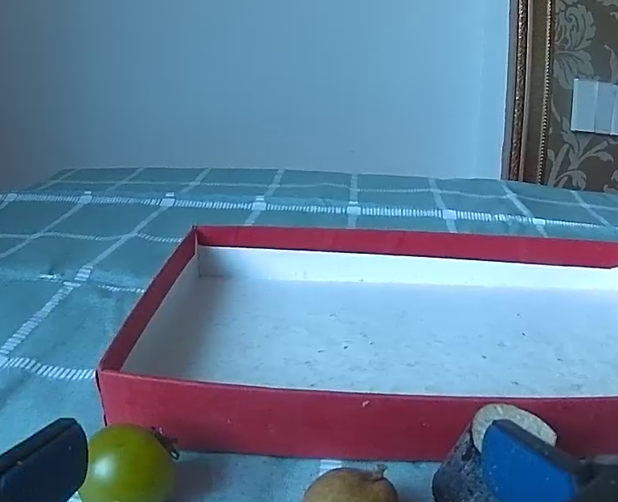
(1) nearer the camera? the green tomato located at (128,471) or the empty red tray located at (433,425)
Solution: The green tomato.
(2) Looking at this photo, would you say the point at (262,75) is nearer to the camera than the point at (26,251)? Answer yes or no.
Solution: No.
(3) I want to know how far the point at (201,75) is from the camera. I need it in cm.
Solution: 87.3 cm.
